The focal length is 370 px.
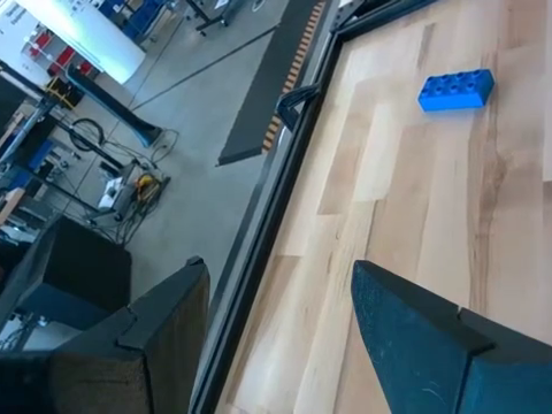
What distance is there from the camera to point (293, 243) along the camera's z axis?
1.466 feet

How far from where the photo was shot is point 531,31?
399 mm

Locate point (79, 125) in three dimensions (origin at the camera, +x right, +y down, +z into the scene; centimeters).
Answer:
(-162.6, -67.2, 296.0)

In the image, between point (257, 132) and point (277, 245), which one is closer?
point (277, 245)

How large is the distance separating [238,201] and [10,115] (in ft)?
5.966

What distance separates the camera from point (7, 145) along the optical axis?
265.3 cm

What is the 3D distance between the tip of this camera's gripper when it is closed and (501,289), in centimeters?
24.4

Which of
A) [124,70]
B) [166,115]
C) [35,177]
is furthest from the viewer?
[124,70]

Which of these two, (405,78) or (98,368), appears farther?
(405,78)

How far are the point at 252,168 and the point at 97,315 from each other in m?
1.229

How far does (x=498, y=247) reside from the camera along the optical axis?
30.3cm

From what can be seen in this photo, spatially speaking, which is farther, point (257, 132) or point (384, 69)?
point (257, 132)

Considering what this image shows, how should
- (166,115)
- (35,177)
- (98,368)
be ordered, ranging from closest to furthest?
(98,368) → (35,177) → (166,115)

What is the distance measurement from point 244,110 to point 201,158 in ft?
1.491

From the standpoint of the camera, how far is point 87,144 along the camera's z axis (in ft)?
9.605

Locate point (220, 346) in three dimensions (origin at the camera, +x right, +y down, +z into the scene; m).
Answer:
(-0.062, 0.155, 0.406)

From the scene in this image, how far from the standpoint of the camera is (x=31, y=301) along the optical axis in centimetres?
187.4

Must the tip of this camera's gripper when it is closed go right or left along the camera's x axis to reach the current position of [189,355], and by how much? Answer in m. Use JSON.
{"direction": "left", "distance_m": 0.021}

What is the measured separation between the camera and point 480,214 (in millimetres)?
328

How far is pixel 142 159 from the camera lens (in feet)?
10.710

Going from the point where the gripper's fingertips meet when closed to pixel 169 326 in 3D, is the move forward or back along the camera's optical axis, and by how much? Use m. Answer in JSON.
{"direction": "back", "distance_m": 0.041}

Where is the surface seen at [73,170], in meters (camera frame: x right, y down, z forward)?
(-1.964, -0.351, 3.448)

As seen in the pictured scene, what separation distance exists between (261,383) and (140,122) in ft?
10.916

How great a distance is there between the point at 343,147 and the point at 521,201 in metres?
0.218

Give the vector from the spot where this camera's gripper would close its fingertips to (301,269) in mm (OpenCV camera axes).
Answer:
(26, 49, 305)

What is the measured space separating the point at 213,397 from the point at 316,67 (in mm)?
497

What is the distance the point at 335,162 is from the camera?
0.478m
